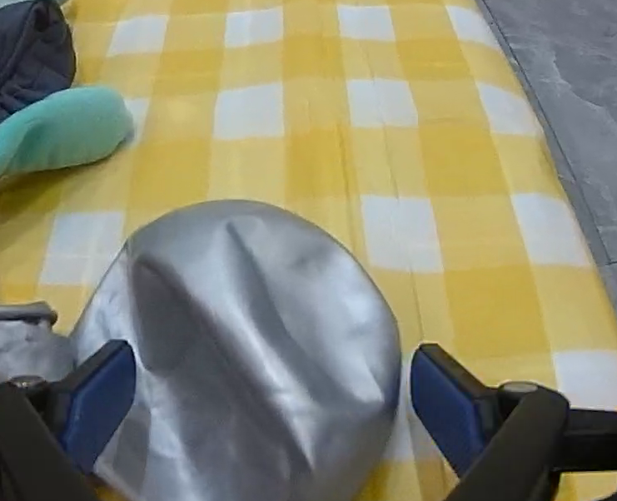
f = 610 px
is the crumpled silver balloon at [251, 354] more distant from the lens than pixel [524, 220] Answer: No.
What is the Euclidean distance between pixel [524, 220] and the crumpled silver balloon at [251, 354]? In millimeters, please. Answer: 117
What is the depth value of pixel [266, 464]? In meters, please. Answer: 0.138
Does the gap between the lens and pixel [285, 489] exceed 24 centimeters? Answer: No.
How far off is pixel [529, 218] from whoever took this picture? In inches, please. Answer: 8.2
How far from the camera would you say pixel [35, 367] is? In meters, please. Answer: 0.157
